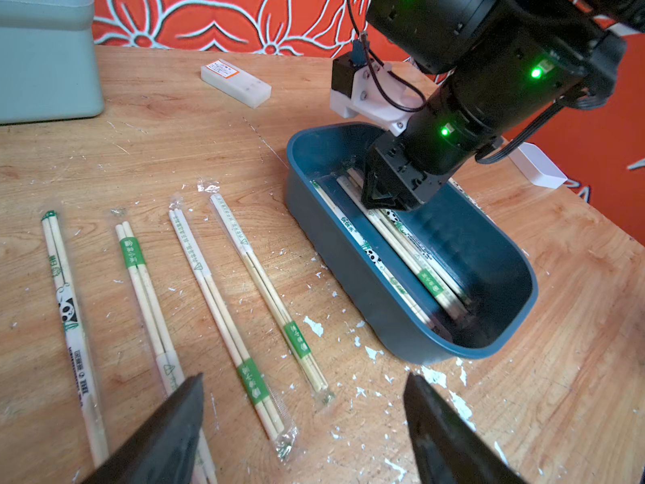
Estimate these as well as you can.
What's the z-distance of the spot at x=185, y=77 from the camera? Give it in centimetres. 38.3 cm.
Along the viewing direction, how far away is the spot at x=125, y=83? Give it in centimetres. 33.1 cm.
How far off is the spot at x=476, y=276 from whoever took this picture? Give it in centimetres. 31.1 cm.
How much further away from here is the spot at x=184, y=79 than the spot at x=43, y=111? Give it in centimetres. 13.6 cm.
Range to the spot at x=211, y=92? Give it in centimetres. 38.1 cm.
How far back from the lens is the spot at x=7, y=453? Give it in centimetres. 13.3 cm.
